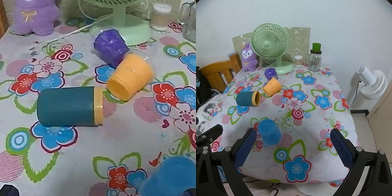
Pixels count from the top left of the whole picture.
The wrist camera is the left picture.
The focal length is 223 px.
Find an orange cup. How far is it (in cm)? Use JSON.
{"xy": [130, 81], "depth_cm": 39.3}
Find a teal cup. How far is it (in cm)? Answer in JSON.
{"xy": [71, 111], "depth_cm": 35.6}
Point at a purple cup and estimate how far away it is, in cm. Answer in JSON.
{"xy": [111, 47], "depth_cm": 45.9}
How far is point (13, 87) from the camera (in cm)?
45.9
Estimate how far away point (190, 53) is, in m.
0.540
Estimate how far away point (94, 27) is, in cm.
58.5
